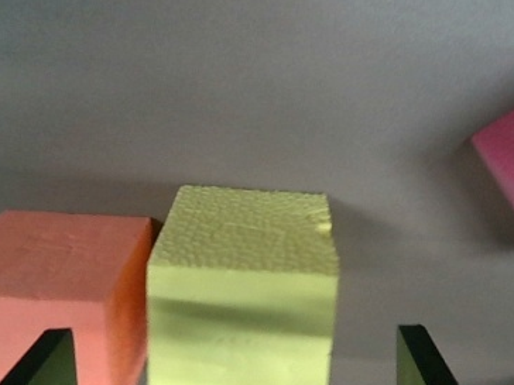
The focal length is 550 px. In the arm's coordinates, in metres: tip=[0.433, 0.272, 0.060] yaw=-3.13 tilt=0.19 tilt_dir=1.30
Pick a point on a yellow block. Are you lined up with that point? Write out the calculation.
Yellow block: pixel (242, 323)
Going straight down, the gripper lands at: (238, 326)
Offset right in the picture ≈ 0.002 m
Offset up in the picture ≈ 0.002 m
Picture right, in the arm's axes = (cos(yaw), sin(yaw)) = (cos(-3.13), sin(-3.13)) = (-1.000, -0.012)
Picture up, in the arm's axes = (-sin(yaw), cos(yaw)) = (0.012, -1.000)
Move = offset right × picture right + offset up × picture up = 0.002 × (-1.000, -0.012) + 0.002 × (0.012, -1.000) = (-0.002, -0.002) m
New position = tip + move = (0.433, 0.272) + (-0.002, -0.002) = (0.431, 0.270) m
Length of the move = √((-0.002)² + (-0.002)²) = 0.003 m
Lined up (within 0.02 m)? 0.003 < 0.02, so yes
